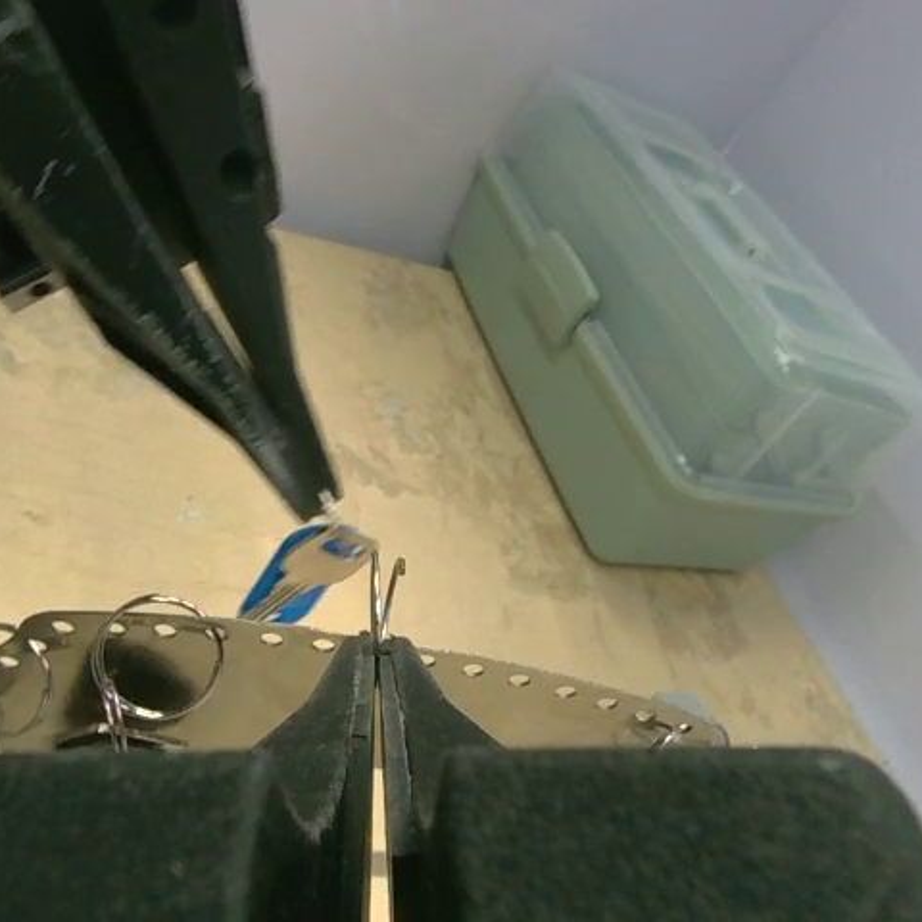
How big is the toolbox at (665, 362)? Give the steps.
Real span ≈ 43.7 cm
Endpoints: (483, 159), (812, 527)
Apparent span = √((812 - 483)² + (527 - 159)²) = 494 px
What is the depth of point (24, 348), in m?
0.53
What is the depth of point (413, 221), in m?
0.84
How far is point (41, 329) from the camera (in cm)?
54.8
